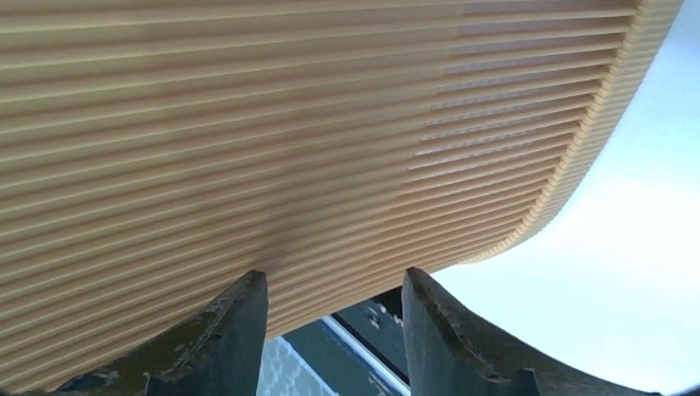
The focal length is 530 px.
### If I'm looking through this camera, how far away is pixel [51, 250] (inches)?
roughly 4.0 in

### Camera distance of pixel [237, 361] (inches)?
roughly 4.2 in

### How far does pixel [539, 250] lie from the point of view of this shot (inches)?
roughly 9.9 in

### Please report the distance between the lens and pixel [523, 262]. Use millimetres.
roughly 261 mm

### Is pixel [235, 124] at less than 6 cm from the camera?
no

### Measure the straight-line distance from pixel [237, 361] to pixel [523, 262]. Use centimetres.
roughly 18.9 cm

